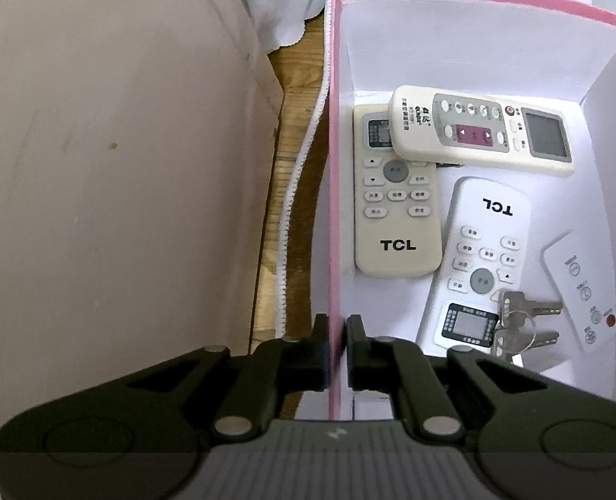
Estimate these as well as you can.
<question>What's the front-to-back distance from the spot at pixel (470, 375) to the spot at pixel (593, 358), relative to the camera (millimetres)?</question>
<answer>117 mm</answer>
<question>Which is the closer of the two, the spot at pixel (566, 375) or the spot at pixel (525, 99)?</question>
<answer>the spot at pixel (566, 375)</answer>
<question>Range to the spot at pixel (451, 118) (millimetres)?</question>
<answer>219 mm</answer>
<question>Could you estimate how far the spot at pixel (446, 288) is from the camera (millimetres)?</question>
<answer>219 mm</answer>
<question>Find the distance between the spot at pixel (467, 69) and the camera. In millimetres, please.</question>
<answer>219 mm</answer>
